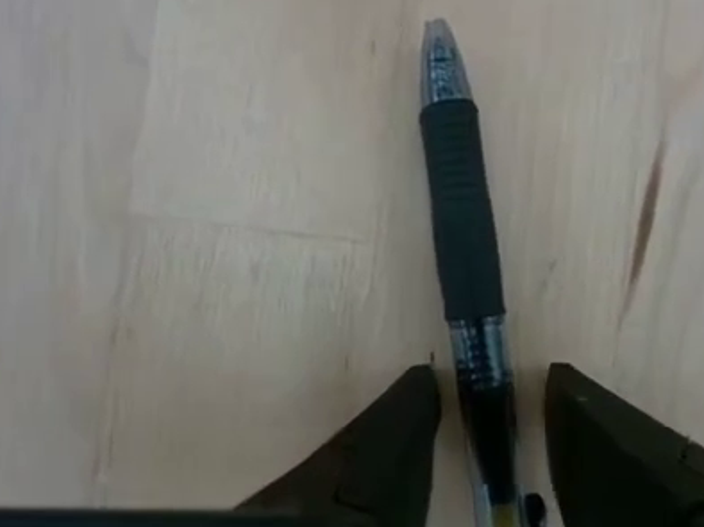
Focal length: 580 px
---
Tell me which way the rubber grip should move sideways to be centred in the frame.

Left

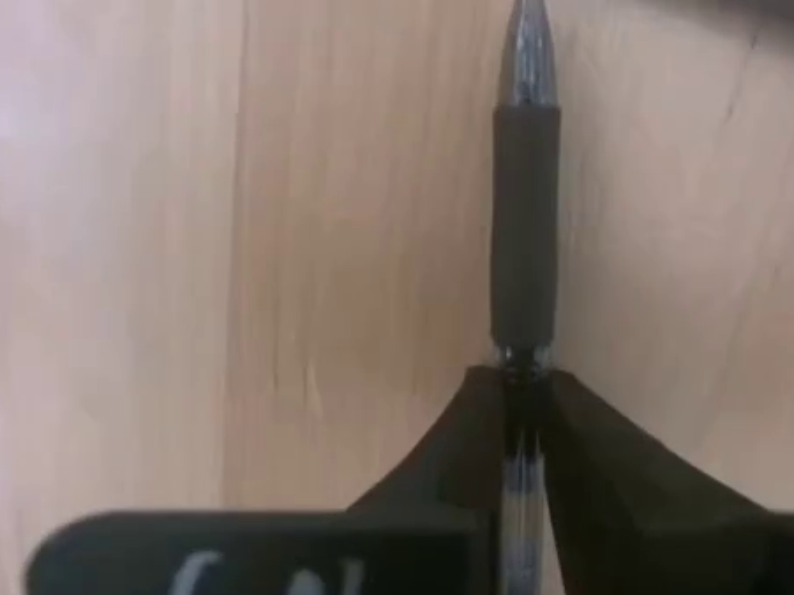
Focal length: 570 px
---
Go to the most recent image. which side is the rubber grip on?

Right

